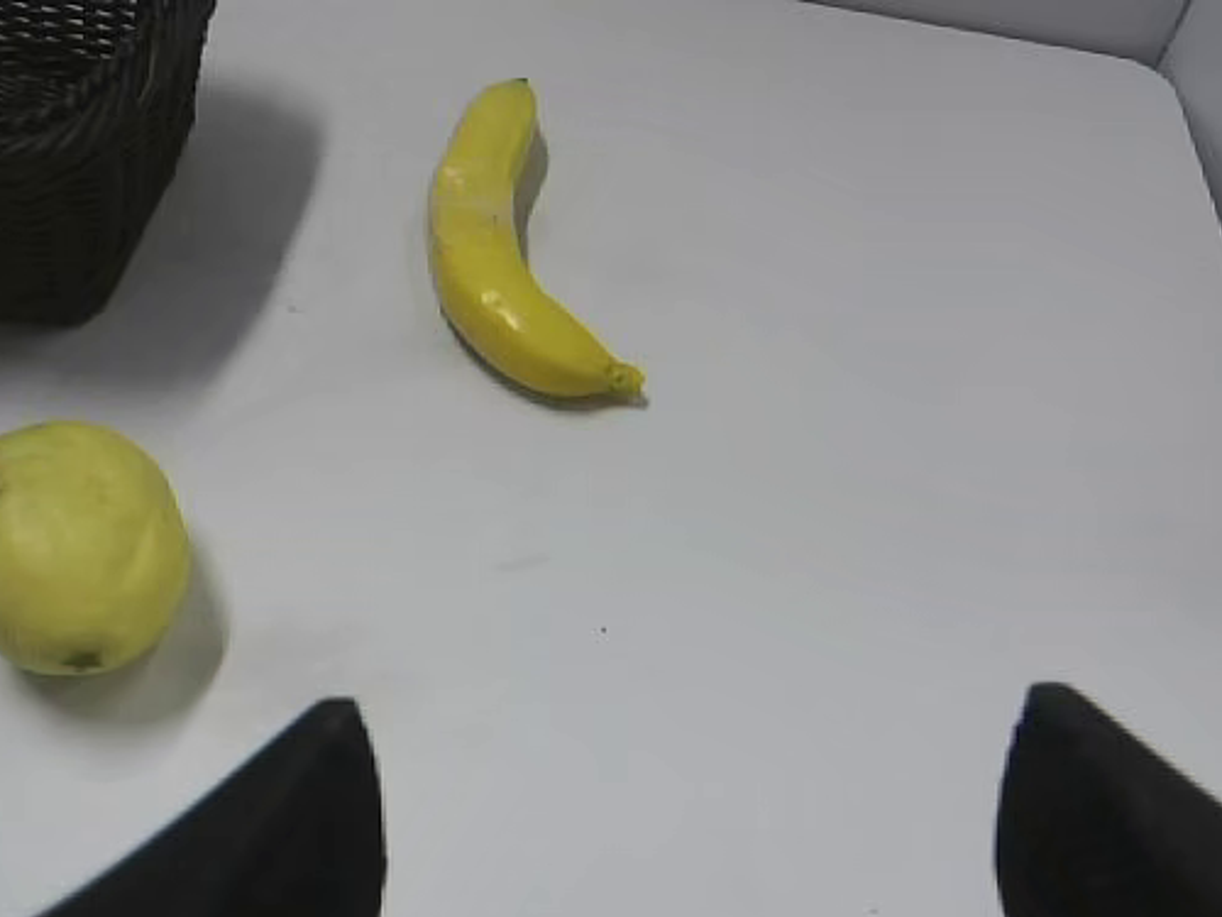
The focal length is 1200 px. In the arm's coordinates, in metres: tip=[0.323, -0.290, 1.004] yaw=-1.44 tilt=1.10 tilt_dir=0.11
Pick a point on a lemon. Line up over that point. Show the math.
Lemon: pixel (67, 544)
Going straight down, the gripper lands: below the picture
Error right in the picture ≈ -0.163 m
Error up in the picture ≈ 0.155 m
Picture right, in the arm's axes = (cos(yaw), sin(yaw)) = (cos(-1.44), sin(-1.44)) = (0.130, -0.991)
Picture up, in the arm's axes = (-sin(yaw), cos(yaw)) = (0.991, 0.130)
Move = error right × picture right + error up × picture up = -0.163 × (0.130, -0.991) + 0.155 × (0.991, 0.130) = (0.132, 0.182) m
Goal = tip + move = (0.323, -0.290) + (0.132, 0.182) = (0.455, -0.108) m
Length of the move = √(0.132² + 0.182²) = 0.225 m
Lined up to begin with (within 0.02 m)? 0.225 ≥ 0.02, so no
